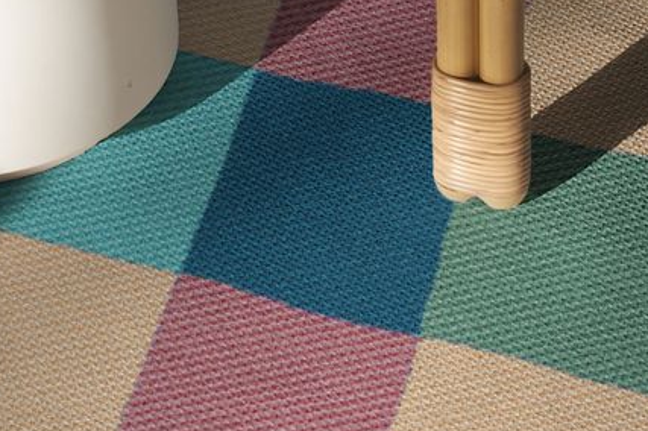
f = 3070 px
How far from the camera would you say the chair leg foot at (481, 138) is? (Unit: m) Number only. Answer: 1.30
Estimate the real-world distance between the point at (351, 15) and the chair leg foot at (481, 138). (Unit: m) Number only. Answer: 0.14
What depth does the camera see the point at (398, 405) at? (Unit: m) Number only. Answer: 1.30
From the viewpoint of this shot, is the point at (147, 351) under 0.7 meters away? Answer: no
